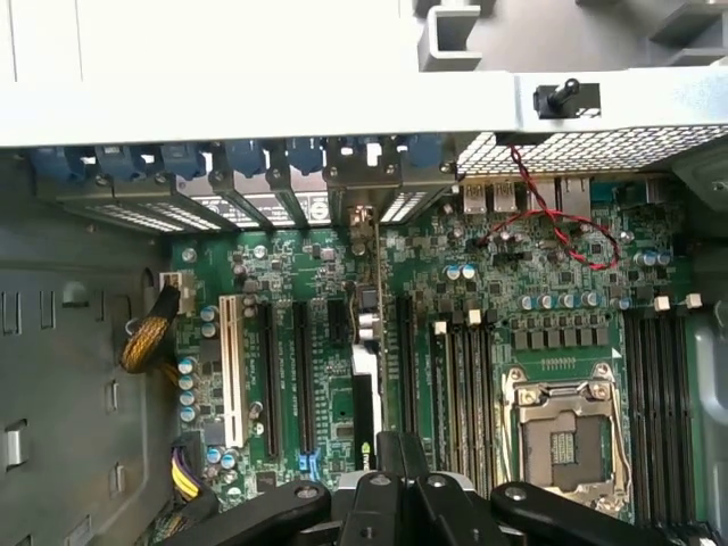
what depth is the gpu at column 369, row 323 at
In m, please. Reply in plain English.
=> Along the camera's viewing axis, the gpu at column 369, row 323 is 0.210 m out.
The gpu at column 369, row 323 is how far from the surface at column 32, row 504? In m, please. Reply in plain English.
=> A straight line from the surface at column 32, row 504 to the gpu at column 369, row 323 would be 0.140 m long.
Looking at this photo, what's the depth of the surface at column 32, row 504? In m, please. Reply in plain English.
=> Along the camera's viewing axis, the surface at column 32, row 504 is 0.149 m out.
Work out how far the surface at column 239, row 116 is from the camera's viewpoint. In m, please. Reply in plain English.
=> Relative to the camera, the surface at column 239, row 116 sits at a depth of 0.119 m.
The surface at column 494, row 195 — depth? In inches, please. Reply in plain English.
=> The surface at column 494, row 195 sits 10.3 in from the camera.
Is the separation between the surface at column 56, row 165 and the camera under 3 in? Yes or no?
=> no
